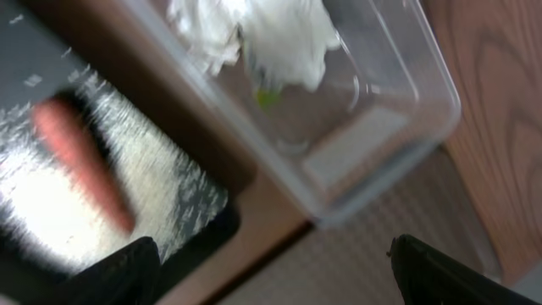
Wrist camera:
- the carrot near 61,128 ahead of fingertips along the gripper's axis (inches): 4.8
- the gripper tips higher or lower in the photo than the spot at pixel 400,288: higher
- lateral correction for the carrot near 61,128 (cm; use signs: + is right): -15.9
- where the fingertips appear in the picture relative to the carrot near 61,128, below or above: below
